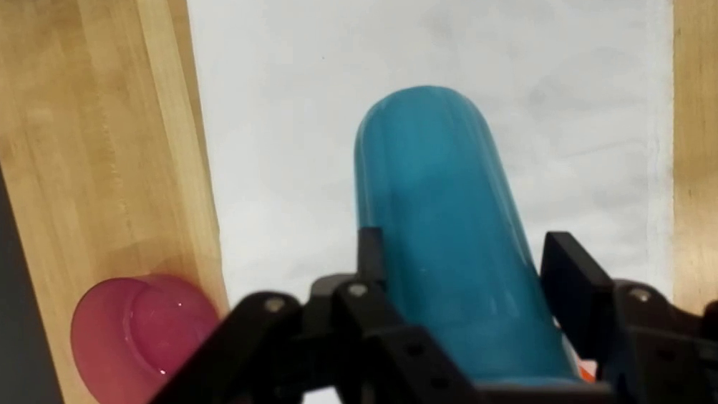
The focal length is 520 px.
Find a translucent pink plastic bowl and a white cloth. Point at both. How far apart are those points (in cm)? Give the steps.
Translucent pink plastic bowl: at (145, 320), depth ≈ 45.1 cm
White cloth: at (527, 26), depth ≈ 31.8 cm
Offset across the image ≈ 35.5 cm
Depth offset = 45.1 - 31.8 = 13.3 cm
Straight-line distance = sqrt(offset across the image^2 + depth offset^2) = sqrt(35.5^2 + 13.3^2) = 37.9 cm
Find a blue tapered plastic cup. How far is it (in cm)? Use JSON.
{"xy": [463, 286], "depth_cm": 14.5}
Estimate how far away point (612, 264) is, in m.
0.327
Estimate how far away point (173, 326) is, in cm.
44.4
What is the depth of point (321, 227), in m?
0.381
